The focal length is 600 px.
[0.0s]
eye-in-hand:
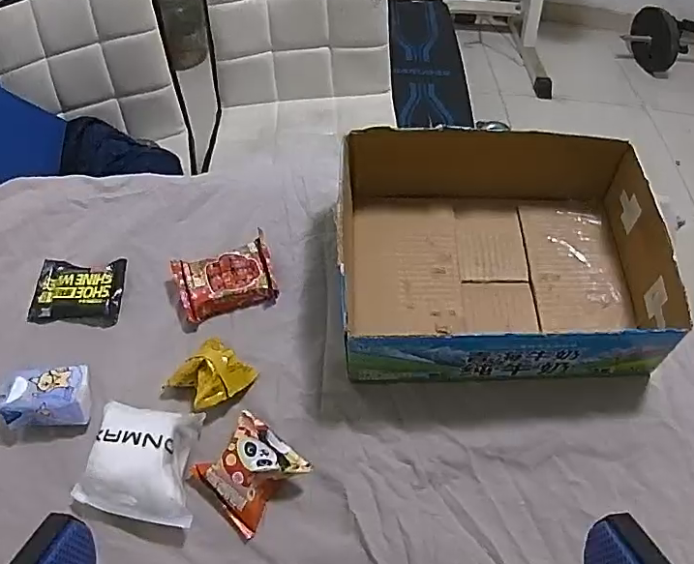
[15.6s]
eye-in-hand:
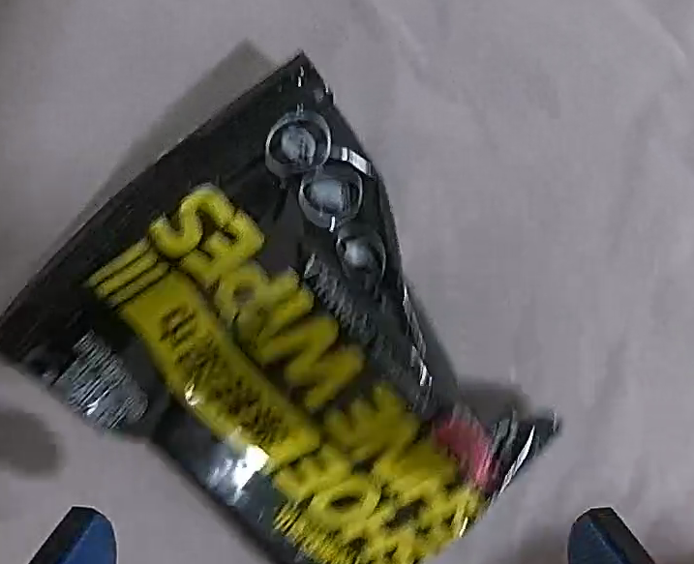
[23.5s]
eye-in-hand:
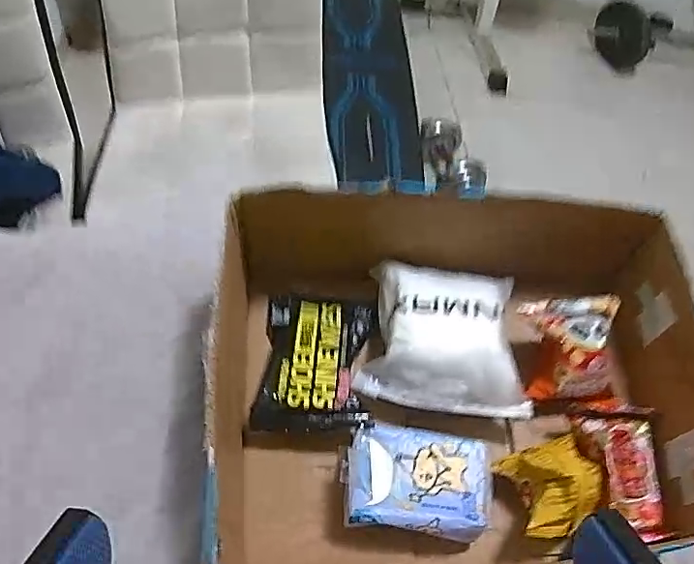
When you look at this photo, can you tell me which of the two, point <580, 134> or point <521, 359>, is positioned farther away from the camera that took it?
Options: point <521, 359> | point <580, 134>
point <580, 134>
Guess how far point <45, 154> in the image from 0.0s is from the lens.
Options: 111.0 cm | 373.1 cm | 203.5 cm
111.0 cm
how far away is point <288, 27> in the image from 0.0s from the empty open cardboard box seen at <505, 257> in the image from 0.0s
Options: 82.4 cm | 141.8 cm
82.4 cm
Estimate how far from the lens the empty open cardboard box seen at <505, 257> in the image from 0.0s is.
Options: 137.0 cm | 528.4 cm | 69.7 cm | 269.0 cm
69.7 cm
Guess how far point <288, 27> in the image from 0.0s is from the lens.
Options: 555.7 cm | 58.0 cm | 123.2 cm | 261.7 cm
123.2 cm
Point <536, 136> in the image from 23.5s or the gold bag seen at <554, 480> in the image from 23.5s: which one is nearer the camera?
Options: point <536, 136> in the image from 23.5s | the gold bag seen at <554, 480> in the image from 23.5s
the gold bag seen at <554, 480> in the image from 23.5s
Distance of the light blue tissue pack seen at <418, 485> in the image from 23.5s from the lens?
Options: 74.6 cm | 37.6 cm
37.6 cm
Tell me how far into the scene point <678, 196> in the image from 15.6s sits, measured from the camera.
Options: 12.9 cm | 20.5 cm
12.9 cm
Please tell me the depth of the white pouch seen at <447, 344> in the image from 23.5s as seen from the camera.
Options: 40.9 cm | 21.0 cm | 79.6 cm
40.9 cm
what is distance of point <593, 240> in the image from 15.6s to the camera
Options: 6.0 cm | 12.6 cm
12.6 cm
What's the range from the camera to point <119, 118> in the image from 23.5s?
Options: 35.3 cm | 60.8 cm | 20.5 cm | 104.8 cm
104.8 cm
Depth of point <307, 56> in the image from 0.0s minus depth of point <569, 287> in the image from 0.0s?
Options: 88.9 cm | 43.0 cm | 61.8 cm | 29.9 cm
61.8 cm
